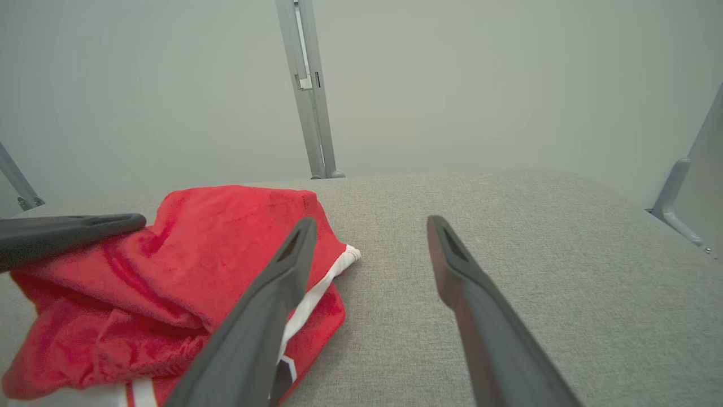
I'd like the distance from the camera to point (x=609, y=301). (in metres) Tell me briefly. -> Somewhere near 0.218 meters.
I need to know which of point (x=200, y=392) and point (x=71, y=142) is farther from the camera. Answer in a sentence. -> I'd go with point (x=71, y=142).
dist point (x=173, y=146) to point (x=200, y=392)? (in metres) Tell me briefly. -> Straight line: 0.903 meters.
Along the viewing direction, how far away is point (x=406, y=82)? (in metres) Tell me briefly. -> Maybe 0.668 meters.
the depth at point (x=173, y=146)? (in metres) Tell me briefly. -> About 0.776 meters.
